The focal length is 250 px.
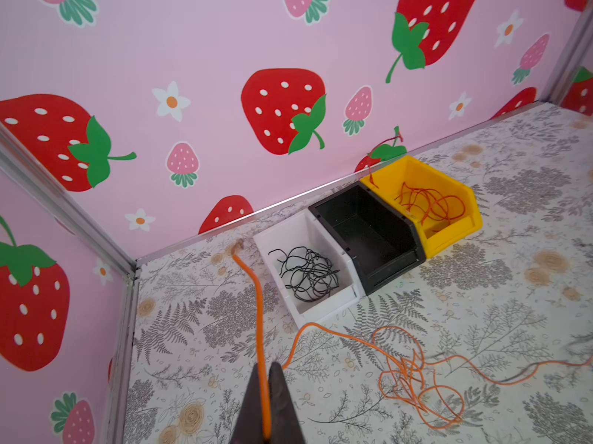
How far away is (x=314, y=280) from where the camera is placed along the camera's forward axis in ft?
1.556

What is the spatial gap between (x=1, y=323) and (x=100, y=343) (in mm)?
184

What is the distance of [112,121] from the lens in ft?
1.381

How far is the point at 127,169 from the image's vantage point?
1.561 ft

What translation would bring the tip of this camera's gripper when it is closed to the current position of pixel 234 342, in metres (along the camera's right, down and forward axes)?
(-0.099, 0.144, 0.328)

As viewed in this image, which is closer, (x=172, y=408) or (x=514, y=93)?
(x=172, y=408)

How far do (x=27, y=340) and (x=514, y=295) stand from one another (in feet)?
2.404

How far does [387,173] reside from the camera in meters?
0.543

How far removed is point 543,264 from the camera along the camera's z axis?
1.455 feet

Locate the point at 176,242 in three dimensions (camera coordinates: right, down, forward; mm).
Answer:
(-319, 52, 625)

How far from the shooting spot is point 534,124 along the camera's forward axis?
0.680 m

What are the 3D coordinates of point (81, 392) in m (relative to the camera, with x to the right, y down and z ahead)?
(-0.363, 0.269, 0.369)

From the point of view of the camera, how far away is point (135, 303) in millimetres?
505

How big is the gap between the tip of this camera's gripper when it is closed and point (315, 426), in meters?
0.319

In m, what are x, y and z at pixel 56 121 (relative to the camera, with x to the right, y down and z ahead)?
(-0.411, -0.161, 0.387)

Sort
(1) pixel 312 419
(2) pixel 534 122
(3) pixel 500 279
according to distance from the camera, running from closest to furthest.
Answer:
(1) pixel 312 419, (3) pixel 500 279, (2) pixel 534 122

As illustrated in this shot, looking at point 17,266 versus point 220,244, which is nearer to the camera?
point 17,266

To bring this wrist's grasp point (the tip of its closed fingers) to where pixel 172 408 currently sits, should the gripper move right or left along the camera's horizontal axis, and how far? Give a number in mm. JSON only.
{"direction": "left", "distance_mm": 184}

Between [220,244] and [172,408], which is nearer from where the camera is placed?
[172,408]

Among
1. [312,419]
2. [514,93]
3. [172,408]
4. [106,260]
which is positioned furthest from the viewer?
[514,93]

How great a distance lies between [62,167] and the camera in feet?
1.401

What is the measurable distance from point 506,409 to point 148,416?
0.497 metres

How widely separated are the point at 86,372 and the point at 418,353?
55.3 centimetres

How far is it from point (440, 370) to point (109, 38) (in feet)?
2.180

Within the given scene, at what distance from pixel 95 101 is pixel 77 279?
12.52 inches

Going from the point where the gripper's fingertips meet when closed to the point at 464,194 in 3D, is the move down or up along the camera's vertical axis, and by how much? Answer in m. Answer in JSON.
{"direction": "up", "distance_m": 0.098}

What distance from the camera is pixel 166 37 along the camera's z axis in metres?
0.389
